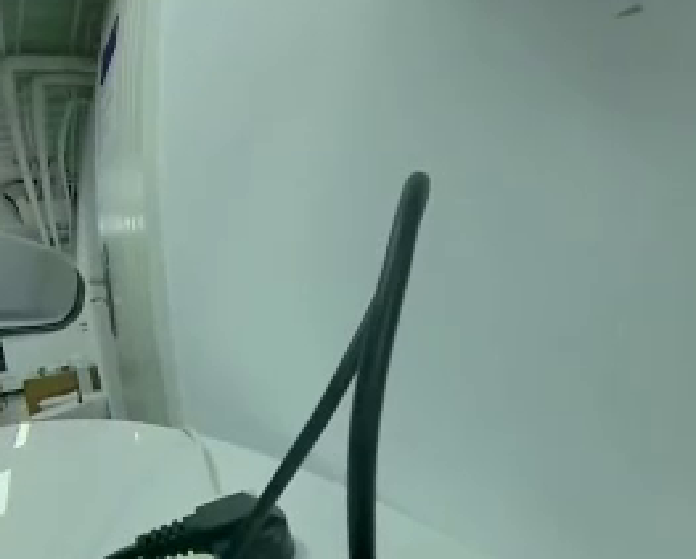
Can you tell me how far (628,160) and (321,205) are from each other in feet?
0.62

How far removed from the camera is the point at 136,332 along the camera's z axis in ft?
2.81

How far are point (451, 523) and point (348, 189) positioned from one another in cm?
21.0

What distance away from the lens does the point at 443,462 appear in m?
0.20

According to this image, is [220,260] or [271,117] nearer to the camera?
[271,117]

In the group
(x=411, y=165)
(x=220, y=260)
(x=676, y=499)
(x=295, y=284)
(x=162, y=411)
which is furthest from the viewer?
(x=162, y=411)

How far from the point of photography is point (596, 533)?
132mm

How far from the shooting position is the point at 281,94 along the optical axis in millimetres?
314

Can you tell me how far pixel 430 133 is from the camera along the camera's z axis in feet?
0.66

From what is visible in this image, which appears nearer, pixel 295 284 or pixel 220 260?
pixel 295 284

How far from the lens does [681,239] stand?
4.48 inches

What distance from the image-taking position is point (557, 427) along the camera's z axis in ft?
0.49

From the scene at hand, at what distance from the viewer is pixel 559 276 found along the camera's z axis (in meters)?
0.15

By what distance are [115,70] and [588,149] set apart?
1156mm

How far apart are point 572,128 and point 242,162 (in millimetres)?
293

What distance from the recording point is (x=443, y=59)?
192mm

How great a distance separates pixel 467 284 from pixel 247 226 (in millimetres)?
240

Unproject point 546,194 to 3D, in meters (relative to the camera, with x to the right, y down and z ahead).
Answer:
(0.077, -0.037, 0.154)

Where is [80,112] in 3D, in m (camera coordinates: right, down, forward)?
(-1.281, -0.878, 1.857)

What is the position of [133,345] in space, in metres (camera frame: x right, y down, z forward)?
(-0.518, 0.136, 0.918)

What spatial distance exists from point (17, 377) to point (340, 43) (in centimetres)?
436.0

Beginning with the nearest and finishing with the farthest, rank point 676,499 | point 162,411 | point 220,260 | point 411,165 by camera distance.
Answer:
point 676,499
point 411,165
point 220,260
point 162,411
